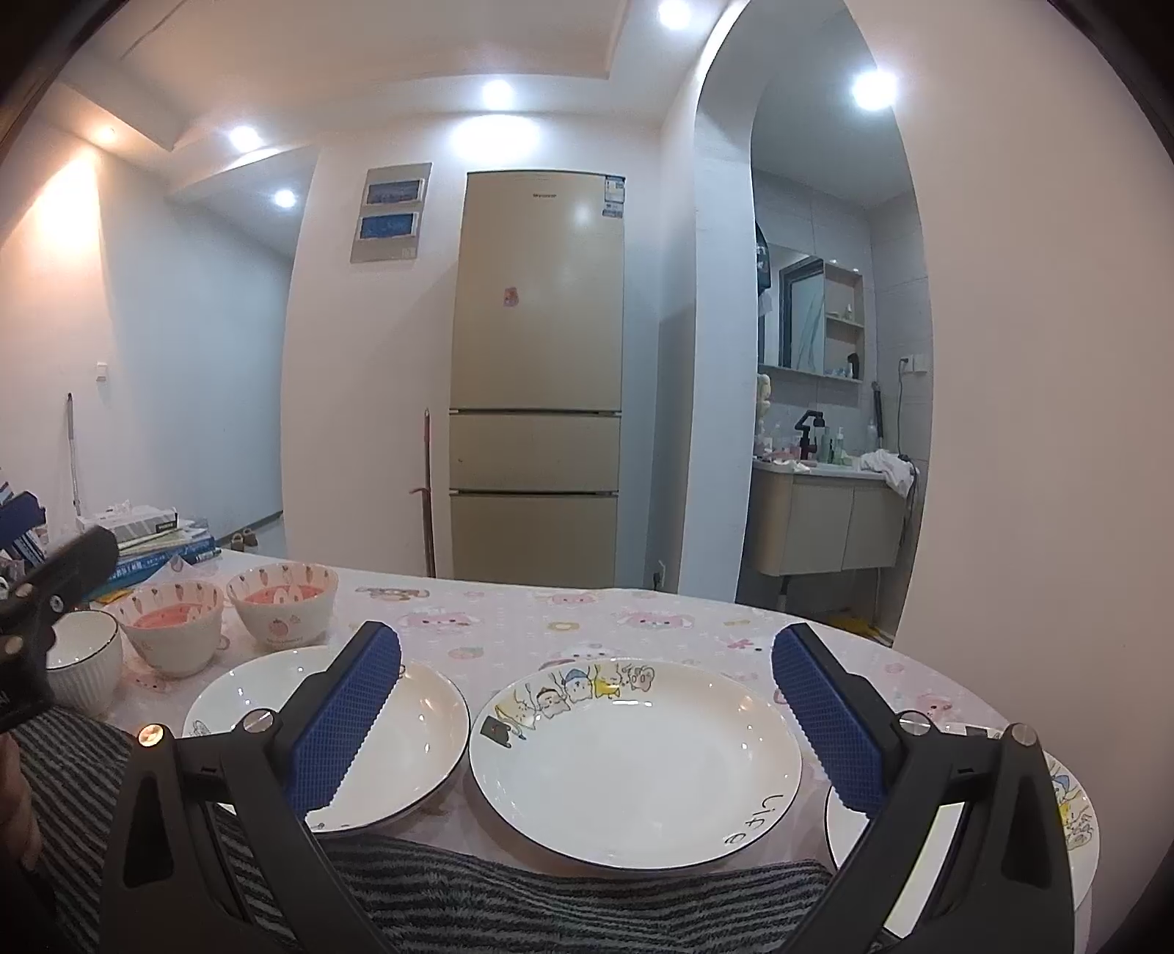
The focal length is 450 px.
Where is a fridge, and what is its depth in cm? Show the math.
Pixel: (540, 266)
Edge pixels: (452, 376), (620, 380)
Apparent span = √((620 − 452)² + (380 − 376)²) = 168 px
True span ≈ 51.0 cm
Distance from the camera = focal length × true span / apparent span = 450 × 51.0 / 168 = 136.6 cm
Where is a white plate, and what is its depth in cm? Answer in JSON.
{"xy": [617, 763], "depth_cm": 26.2}
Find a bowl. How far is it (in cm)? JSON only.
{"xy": [275, 591], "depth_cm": 40.1}
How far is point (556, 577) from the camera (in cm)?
141.9
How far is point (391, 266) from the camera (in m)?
1.642
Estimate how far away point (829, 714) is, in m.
0.075
